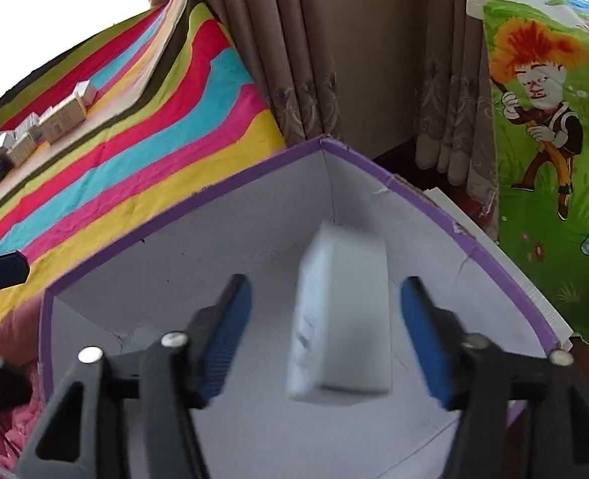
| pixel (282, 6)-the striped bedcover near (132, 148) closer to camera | striped bedcover near (132, 148) |
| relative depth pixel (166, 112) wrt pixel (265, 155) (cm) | 6.4 |
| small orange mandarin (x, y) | not visible |
